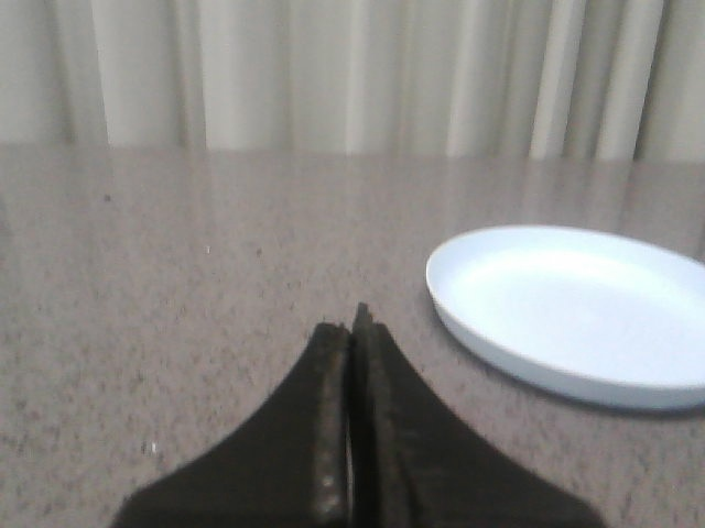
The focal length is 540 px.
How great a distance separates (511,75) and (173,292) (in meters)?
0.525

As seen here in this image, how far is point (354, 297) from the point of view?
0.343 metres

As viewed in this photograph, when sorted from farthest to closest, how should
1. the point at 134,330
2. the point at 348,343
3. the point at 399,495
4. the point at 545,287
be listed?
1. the point at 545,287
2. the point at 134,330
3. the point at 348,343
4. the point at 399,495

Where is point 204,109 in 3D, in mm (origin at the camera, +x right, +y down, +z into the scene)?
(-192, -168, 698)

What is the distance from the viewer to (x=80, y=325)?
0.305 meters

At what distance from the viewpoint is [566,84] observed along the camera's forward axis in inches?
26.60

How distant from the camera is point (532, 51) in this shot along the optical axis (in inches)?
26.60

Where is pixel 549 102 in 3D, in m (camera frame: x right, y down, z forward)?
(0.247, -0.173, 0.686)

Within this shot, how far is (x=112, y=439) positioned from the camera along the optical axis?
0.223m

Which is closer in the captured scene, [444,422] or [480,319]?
[444,422]

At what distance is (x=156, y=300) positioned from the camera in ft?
1.091

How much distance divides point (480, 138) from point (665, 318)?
42.2cm

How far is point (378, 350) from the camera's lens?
99 mm

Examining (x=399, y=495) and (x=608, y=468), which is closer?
(x=399, y=495)

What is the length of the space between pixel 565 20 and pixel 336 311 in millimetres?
513

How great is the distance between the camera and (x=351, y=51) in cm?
66.3

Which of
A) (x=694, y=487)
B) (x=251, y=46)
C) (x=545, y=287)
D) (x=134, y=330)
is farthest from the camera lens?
(x=251, y=46)

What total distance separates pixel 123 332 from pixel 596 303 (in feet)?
0.931

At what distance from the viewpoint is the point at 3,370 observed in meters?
0.265

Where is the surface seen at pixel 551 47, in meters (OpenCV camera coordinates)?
(0.242, -0.235, 0.665)

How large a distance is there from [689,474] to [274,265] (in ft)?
0.869

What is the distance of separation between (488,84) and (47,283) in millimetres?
544

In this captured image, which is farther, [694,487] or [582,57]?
[582,57]
